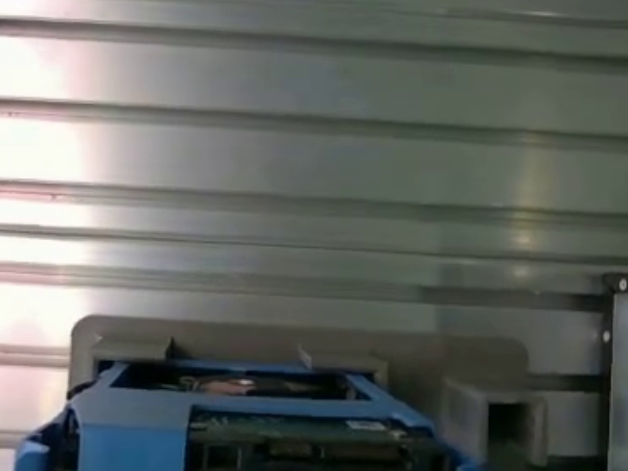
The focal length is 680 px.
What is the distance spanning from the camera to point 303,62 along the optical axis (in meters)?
0.329

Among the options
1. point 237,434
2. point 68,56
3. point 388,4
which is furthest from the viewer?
point 388,4

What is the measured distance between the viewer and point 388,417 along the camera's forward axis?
8.25 inches

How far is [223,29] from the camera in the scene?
1.064ft

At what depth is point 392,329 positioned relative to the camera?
331mm

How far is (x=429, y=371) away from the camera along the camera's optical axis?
32.8 centimetres

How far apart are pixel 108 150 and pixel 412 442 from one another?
20.5cm

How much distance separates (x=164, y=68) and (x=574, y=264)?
222 millimetres

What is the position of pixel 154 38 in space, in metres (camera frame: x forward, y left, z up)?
(0.320, 0.078, 0.096)

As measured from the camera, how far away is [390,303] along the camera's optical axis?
13.06 inches

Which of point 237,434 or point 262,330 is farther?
point 262,330

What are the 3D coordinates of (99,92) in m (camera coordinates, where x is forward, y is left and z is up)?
(0.315, 0.103, 0.069)

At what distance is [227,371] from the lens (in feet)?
0.928

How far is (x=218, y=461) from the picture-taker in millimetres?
167

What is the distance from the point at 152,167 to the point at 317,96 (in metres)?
0.087

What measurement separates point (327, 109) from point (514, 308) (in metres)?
0.133

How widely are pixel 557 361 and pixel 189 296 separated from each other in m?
0.181

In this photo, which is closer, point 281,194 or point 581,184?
point 281,194

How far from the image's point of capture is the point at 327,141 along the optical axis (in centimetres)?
33.0

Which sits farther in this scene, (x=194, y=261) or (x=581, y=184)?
(x=581, y=184)

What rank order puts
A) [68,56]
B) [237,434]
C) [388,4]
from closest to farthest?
[237,434] → [68,56] → [388,4]

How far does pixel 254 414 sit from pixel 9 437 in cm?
16.8

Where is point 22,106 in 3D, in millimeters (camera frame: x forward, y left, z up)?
(311, 140, 63)
